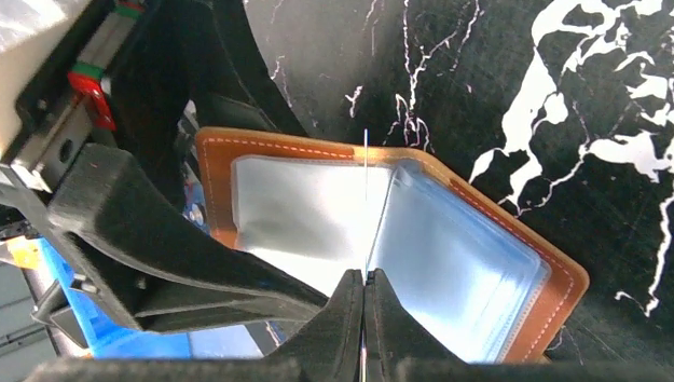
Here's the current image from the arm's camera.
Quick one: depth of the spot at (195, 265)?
roughly 14.4 cm

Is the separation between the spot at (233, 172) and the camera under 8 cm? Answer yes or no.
no

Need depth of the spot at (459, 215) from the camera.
roughly 16.1 cm

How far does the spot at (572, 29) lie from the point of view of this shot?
roughly 12.1 cm

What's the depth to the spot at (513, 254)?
roughly 14.8 cm

